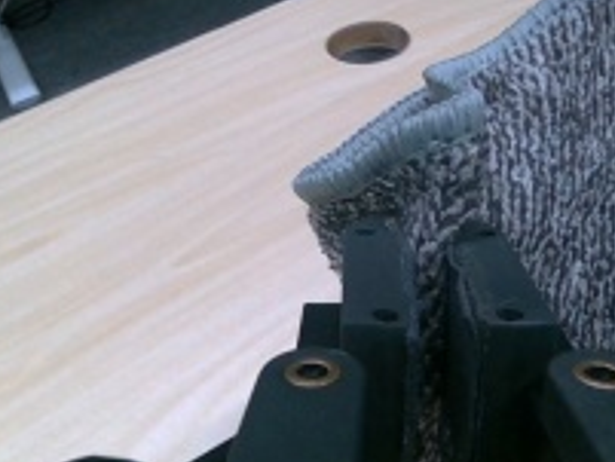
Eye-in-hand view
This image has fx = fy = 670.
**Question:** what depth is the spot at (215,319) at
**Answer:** 0.262 m

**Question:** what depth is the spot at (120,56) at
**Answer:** 1.816 m

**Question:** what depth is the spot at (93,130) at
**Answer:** 0.373 m

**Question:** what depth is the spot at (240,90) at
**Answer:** 0.381 m

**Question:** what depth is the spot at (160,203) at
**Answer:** 0.319 m

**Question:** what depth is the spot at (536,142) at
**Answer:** 0.117 m

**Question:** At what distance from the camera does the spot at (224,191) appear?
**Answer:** 0.318 m

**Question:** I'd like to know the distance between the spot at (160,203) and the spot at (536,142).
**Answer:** 0.229 m

